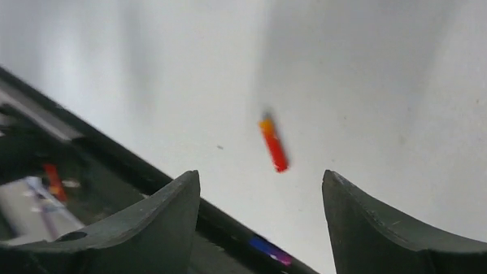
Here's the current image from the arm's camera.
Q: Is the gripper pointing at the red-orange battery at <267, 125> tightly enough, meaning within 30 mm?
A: no
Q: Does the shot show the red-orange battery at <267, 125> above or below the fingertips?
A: above
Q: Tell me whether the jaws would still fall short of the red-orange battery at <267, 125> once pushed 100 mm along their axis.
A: no
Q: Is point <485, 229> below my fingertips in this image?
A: yes
